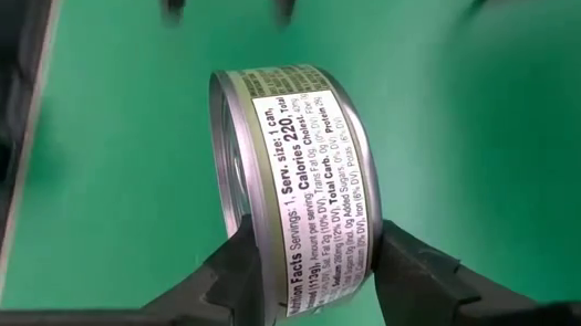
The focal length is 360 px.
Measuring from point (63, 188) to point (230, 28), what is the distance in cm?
20.3

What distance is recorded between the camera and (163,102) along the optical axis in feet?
1.023

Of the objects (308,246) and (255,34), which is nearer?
(308,246)

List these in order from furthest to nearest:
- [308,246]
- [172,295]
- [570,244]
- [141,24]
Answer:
[141,24]
[570,244]
[308,246]
[172,295]

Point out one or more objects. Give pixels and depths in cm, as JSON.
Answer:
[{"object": "green table", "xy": [502, 150], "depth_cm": 29.4}, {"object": "can", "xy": [292, 188], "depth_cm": 8.8}]

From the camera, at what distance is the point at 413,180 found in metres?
0.293

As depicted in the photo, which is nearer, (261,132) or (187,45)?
(261,132)

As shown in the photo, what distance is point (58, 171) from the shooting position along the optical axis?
30.6 centimetres

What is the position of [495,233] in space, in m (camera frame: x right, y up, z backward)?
(0.163, -0.057, -0.284)

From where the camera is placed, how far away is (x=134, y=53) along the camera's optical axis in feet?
1.052

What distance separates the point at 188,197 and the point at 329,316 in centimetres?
15.0

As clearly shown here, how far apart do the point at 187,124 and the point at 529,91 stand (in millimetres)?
290

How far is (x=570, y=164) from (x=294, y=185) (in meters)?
0.303

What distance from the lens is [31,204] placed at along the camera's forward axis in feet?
0.992

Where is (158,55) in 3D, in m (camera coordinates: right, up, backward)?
(-0.118, 0.096, -0.319)

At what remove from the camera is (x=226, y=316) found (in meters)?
0.062

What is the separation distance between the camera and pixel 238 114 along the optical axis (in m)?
0.093

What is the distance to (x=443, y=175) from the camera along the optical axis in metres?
0.293
